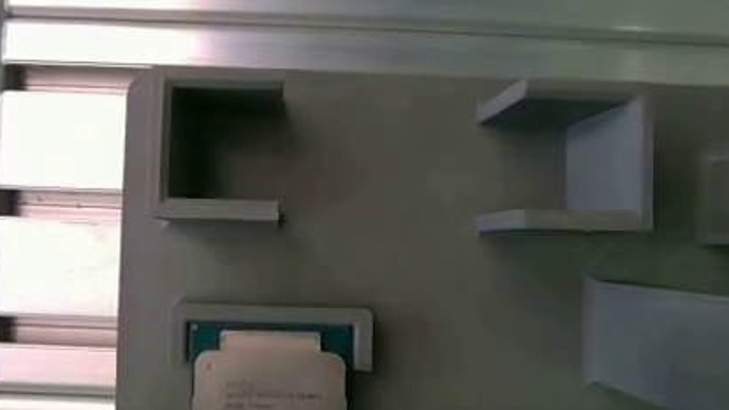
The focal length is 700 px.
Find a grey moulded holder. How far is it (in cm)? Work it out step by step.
Location: (601, 120)
Opposite edges: (564, 83), (564, 231)
Span in the image = 231 - 83 = 148 px
Actual span ~ 3.7 cm
Distance from the camera = focal length * actual span / span in the image = 700 * 3.7 / 148 = 17.5 cm
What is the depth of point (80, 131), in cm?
22.1
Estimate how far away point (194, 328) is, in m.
0.201
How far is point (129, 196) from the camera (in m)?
0.214
